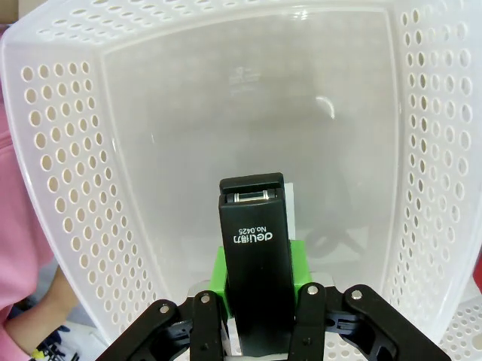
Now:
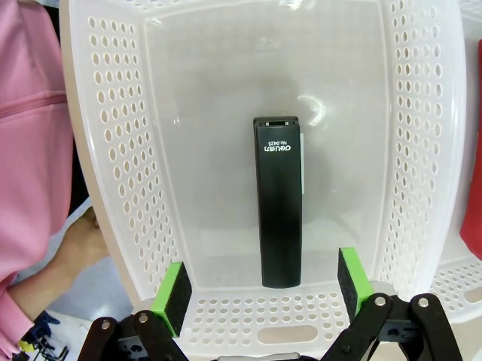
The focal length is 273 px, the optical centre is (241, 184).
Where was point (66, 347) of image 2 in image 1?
[76, 354]
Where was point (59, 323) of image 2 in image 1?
[68, 330]
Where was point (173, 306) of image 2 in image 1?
on the gripper
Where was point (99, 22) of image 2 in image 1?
[38, 69]
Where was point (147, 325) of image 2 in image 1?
on the gripper
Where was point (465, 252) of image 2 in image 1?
[475, 292]
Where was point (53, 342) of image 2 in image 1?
[64, 349]
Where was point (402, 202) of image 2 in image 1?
[409, 259]
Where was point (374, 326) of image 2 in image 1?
on the gripper
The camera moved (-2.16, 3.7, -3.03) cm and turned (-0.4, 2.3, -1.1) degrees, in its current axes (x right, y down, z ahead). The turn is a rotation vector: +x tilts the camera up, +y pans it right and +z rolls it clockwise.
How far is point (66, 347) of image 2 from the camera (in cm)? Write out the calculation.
Same point in image 1: (76, 354)
Lens distortion: too large to triangulate
Estimated depth ~ 208.3 cm
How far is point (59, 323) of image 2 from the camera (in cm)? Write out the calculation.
Same point in image 1: (68, 330)
Lens distortion: too large to triangulate
Estimated depth ~ 189.3 cm
